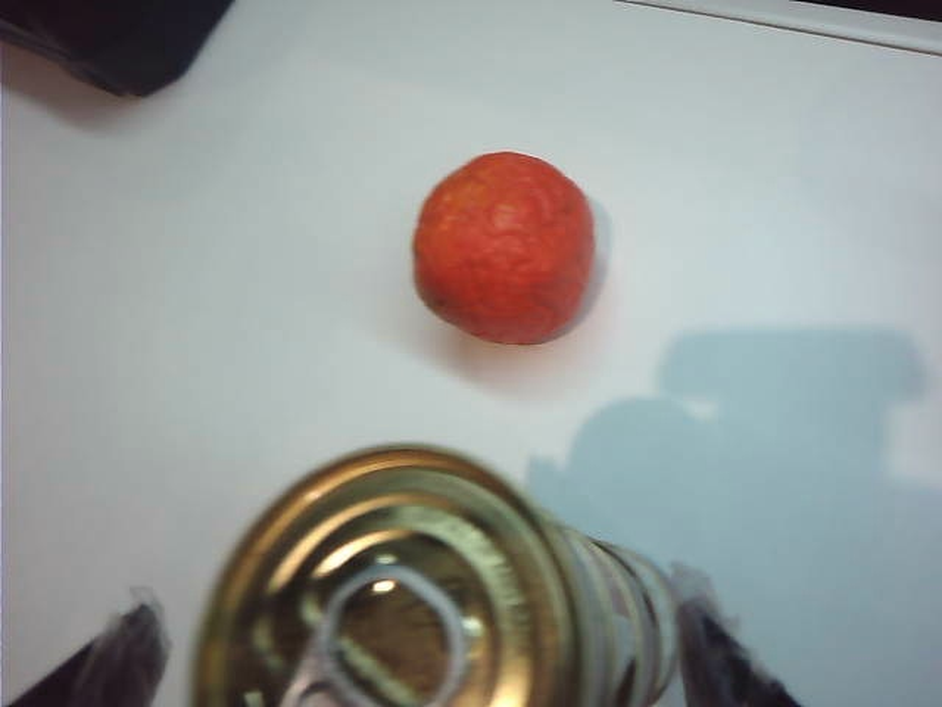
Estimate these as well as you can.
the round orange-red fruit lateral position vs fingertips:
0.014 metres to the right
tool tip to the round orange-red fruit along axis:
0.157 metres
